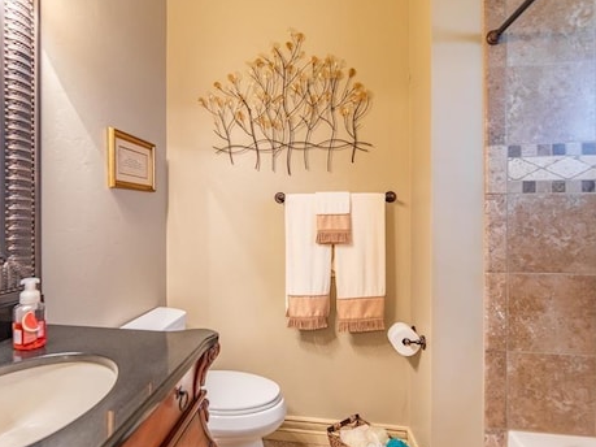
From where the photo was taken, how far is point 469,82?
1.47 m

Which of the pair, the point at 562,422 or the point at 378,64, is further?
the point at 378,64

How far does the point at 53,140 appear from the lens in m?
1.09

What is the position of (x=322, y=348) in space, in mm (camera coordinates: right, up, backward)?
(121, -663, -1926)

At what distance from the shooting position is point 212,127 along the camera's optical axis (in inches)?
76.5

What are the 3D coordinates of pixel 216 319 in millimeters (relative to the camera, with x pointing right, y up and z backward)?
(-463, -532, -1965)

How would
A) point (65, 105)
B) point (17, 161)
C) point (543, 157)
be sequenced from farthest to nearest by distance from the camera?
point (543, 157) → point (65, 105) → point (17, 161)

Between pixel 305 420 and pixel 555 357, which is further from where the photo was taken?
pixel 305 420

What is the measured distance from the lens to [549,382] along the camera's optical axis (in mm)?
1471

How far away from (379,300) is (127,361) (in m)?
1.32

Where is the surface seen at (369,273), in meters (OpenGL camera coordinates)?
(0.34, -0.24, -1.80)

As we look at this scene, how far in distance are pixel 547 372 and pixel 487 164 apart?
0.82m

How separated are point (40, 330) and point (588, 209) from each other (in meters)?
1.84

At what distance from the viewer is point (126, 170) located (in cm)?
150

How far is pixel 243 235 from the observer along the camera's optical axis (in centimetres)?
194

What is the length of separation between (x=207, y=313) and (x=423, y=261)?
45.7 inches

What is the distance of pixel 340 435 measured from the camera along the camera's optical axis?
1.73 meters

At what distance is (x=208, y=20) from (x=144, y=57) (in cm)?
46

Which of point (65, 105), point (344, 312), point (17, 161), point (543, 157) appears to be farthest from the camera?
point (344, 312)

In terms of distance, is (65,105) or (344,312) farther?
(344,312)

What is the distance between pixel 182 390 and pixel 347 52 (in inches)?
69.3

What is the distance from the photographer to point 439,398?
1486mm

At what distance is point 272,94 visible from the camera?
1.90 m
